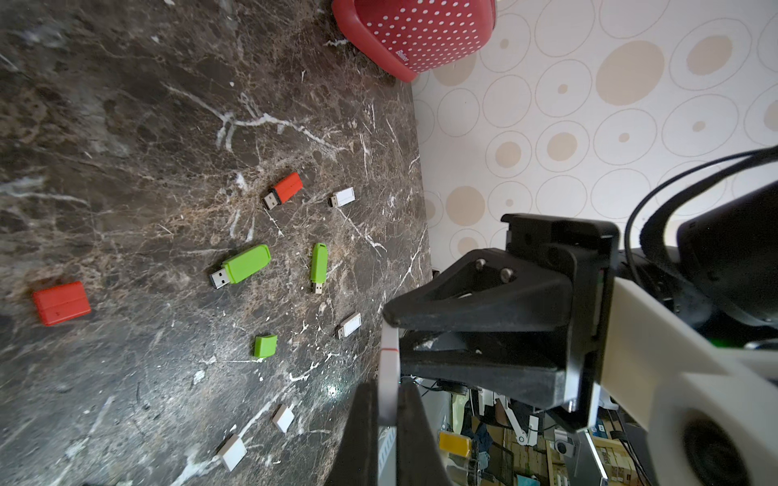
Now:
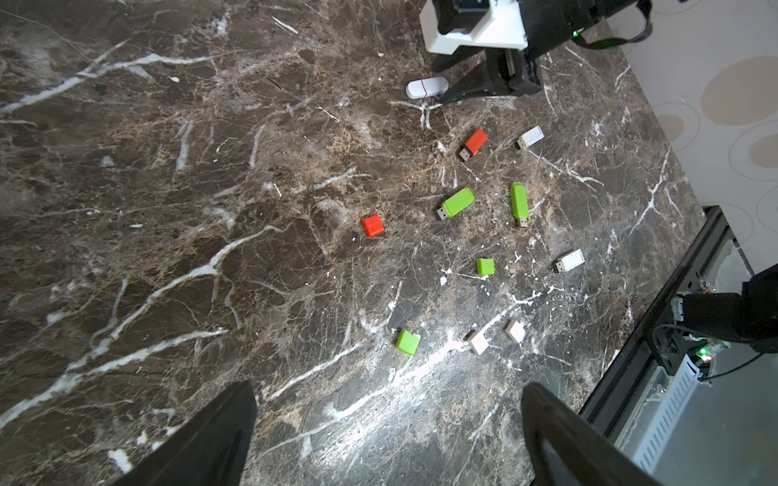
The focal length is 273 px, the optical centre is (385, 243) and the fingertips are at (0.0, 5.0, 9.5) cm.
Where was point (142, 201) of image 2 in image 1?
out of view
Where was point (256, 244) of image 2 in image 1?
out of view
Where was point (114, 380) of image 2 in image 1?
out of view
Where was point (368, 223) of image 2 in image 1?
[49, 299]
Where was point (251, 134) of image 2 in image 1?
out of view
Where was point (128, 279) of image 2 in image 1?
out of view
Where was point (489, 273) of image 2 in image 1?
[267, 353]
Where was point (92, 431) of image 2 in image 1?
out of view
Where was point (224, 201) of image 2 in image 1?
out of view
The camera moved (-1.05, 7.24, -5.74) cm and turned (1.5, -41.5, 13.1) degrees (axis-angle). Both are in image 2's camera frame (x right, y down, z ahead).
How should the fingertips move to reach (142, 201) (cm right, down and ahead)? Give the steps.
Match in image 1: out of view, so can't triangulate
Depth by eye ≈ 20.6 cm
Right of the camera ≈ -18.4 cm
Down from the camera ≈ -3.0 cm
From the fingertips = (right, down, depth) - fingertips = (-18.4, -3.0, 20.6) - (0.0, 5.0, 9.5) = (-18.4, -8.0, 11.1) cm
Would closing now pinch that exact spot? no
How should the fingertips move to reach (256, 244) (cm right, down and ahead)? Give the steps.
Match in image 1: out of view, so can't triangulate
Depth by eye ≈ 23.0 cm
Right of the camera = (x - centre x) · depth / focal length = (256 - 385) · 23.0 / 273 = -10.9 cm
Down from the camera = (y - centre y) · depth / focal length = (244 - 243) · 23.0 / 273 = 0.1 cm
From the fingertips = (right, down, depth) - fingertips = (-10.9, 0.1, 23.0) - (0.0, 5.0, 9.5) = (-10.9, -4.9, 13.5) cm
Would closing now pinch that exact spot? no
